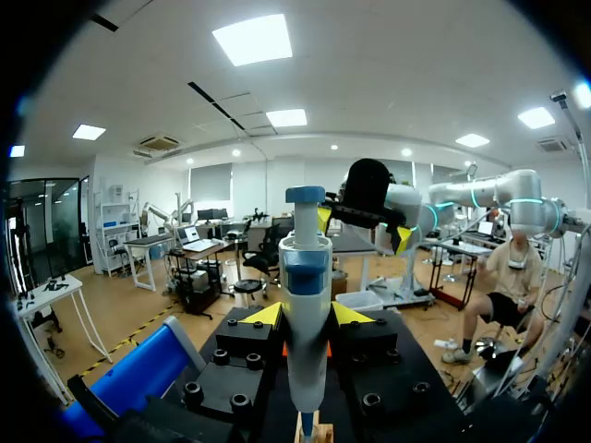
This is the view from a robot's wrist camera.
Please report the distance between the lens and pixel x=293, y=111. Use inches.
99.3 in
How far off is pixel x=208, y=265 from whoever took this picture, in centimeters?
243.2 cm
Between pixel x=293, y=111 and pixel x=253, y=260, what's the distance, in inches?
86.7 in
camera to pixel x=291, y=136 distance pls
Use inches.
139.0 in
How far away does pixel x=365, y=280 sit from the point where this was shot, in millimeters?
1947 mm
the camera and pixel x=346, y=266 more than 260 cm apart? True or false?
true
